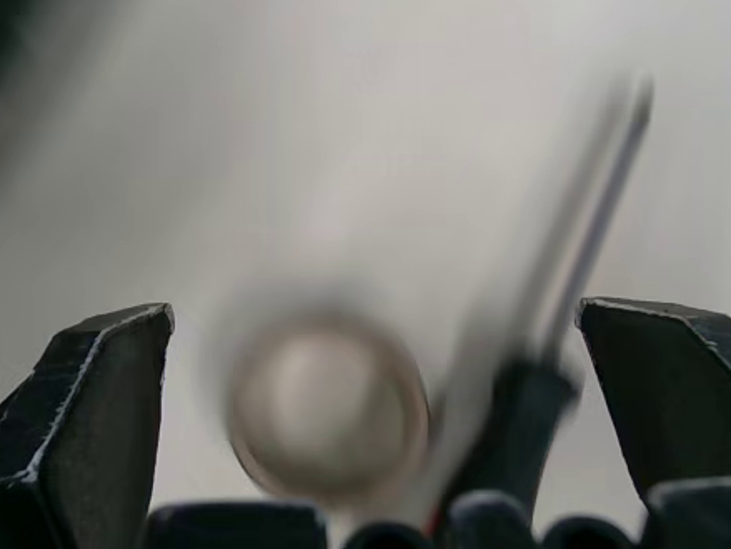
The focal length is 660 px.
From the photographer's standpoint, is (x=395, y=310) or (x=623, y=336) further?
(x=395, y=310)

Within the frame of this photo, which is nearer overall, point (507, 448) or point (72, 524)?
point (72, 524)

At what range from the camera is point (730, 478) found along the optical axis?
0.228 ft

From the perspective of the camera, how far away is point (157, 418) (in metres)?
0.10

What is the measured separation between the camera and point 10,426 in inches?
2.35

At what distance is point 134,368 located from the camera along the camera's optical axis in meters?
0.08

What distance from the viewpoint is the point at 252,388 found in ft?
0.52

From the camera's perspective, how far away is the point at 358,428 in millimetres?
157

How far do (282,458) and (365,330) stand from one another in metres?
0.04

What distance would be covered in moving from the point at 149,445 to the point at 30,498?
1.40 inches

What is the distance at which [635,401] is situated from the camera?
9.1 centimetres

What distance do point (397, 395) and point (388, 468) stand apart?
1.8 cm

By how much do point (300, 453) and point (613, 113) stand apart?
4.90 inches

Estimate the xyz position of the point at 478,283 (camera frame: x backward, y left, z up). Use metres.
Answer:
(-0.172, -0.029, -0.003)

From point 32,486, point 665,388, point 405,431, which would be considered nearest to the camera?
point 32,486

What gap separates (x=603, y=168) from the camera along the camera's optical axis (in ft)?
0.60

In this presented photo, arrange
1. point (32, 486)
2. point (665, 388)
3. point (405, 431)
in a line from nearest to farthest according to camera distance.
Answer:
point (32, 486) → point (665, 388) → point (405, 431)

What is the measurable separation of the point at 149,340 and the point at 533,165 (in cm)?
12.4

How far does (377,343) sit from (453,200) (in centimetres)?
4.4

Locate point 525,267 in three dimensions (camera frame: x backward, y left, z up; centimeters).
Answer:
(-17.4, -4.1, 0.2)

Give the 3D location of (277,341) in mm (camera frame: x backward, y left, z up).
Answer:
(-161, 22, -17)

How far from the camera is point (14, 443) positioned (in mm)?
58

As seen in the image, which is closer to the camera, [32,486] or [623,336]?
[32,486]
